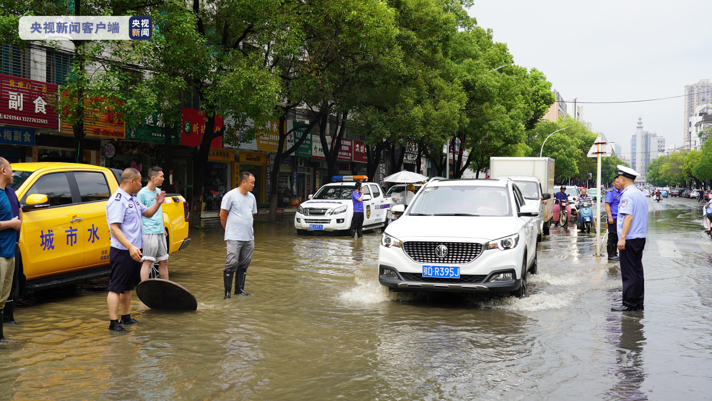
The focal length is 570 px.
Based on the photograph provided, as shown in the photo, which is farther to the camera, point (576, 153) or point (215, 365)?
point (576, 153)

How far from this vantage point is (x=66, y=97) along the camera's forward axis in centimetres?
1670

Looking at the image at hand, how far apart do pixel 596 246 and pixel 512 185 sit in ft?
18.1

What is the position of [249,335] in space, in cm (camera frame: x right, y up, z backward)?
(-113, -143, -605)

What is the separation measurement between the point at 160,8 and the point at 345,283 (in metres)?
11.1

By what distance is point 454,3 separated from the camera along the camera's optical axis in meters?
34.1

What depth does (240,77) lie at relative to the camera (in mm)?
16672

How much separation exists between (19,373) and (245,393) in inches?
78.5

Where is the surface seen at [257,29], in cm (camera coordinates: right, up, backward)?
(-313, 543, -1822)

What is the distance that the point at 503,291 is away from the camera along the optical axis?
281 inches

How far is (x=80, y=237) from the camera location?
7633mm

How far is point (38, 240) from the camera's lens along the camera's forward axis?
6.99 meters

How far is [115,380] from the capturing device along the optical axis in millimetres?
4570

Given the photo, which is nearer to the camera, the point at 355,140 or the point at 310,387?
the point at 310,387

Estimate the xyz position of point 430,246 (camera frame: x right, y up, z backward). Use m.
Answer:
(0.95, -0.58, -7.26)

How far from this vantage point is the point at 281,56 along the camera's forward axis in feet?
63.2

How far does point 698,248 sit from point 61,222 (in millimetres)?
14880

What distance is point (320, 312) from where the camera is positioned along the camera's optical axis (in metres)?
7.24

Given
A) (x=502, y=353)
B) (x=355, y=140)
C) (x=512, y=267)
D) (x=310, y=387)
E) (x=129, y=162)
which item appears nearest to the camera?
(x=310, y=387)

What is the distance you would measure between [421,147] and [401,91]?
8.63 meters

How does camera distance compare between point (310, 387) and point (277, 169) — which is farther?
point (277, 169)

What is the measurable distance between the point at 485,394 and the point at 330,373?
1.29 metres

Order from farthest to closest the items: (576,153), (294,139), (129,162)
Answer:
(576,153), (294,139), (129,162)
